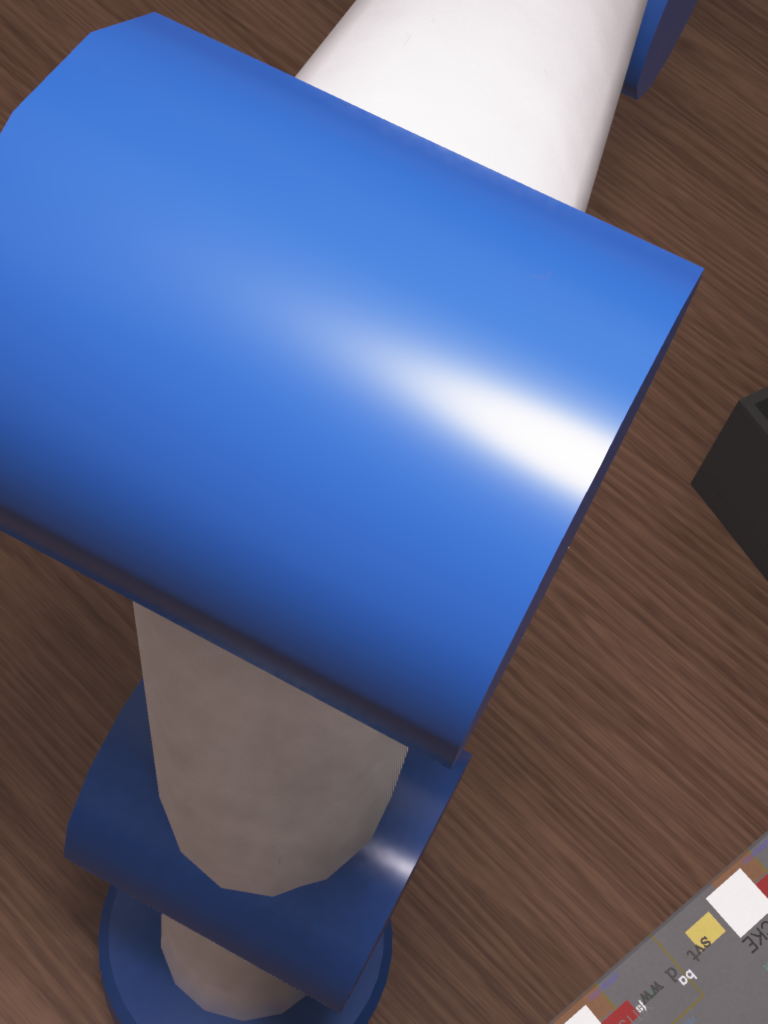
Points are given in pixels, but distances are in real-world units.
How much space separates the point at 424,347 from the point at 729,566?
22.53 inches

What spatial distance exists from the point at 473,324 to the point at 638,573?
21.62 inches

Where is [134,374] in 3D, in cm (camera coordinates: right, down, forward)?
(-3.5, -1.9, 20.3)

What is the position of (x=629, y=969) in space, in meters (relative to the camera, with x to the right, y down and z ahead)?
(0.058, 0.108, 0.345)

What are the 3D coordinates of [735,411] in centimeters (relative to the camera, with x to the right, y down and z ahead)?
(17.0, -4.9, 70.8)

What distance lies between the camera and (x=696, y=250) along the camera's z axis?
33.62 inches

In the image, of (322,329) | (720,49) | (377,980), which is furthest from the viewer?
(720,49)

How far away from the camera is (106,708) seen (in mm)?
657

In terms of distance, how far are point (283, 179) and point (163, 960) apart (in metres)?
0.43

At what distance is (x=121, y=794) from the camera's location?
0.42 metres

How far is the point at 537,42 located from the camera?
0.985ft

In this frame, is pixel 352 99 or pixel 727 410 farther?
pixel 727 410

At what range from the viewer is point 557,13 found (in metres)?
0.32

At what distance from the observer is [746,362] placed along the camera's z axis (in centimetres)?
81.4

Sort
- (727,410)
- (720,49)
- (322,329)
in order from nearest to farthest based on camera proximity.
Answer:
(322,329) → (727,410) → (720,49)

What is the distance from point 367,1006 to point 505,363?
0.43m

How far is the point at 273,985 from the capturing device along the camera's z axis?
52.1cm

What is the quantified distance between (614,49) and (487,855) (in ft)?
1.30

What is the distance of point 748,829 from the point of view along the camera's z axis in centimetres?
66.8

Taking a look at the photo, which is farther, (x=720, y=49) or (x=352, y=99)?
(x=720, y=49)

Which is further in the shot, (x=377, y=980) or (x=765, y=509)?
(x=765, y=509)

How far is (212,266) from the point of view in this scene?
0.20 meters

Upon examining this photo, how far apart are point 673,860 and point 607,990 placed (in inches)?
12.84
